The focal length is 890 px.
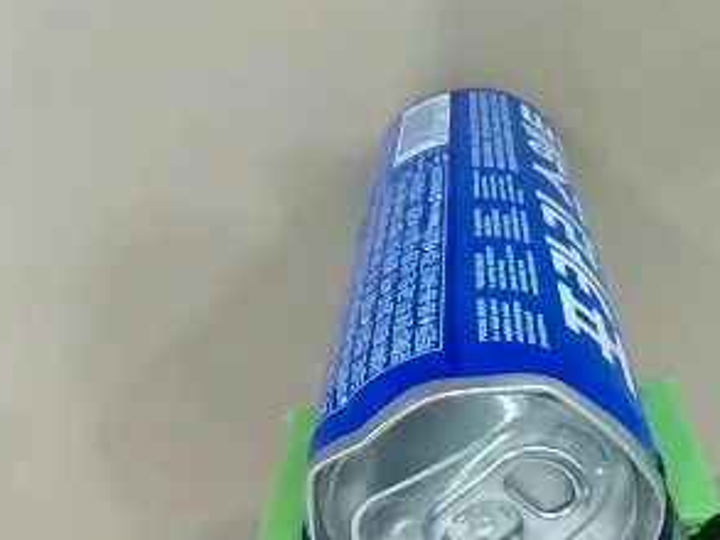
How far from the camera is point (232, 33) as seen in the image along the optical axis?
23.0 centimetres

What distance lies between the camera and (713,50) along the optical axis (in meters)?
0.216

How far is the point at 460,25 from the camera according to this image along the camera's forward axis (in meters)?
0.222

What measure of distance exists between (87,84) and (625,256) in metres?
0.160

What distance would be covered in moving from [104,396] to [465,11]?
0.558 feet

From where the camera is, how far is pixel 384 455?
0.368 ft

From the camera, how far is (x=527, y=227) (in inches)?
5.80

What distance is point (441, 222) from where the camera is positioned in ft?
0.496

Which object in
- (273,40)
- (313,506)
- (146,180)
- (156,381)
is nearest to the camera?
(313,506)

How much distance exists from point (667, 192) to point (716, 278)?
32 millimetres

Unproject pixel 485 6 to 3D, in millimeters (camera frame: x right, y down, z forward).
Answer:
(32, -67, 219)

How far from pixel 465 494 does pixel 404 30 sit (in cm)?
14.3

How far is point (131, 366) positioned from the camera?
281mm

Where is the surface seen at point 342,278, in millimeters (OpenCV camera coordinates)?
(-5, 3, 258)

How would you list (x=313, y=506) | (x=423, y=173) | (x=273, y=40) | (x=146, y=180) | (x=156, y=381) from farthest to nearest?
(x=156, y=381), (x=146, y=180), (x=273, y=40), (x=423, y=173), (x=313, y=506)

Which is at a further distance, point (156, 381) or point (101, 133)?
point (156, 381)

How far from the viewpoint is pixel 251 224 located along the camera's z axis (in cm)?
25.4

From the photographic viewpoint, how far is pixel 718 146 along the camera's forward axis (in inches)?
8.95

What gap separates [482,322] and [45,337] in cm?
20.2

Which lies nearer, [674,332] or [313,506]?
[313,506]

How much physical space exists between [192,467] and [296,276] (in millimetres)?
85

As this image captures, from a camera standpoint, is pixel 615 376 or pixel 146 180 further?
pixel 146 180

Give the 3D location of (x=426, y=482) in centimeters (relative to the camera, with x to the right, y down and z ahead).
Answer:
(0.8, 2.8, 11.3)
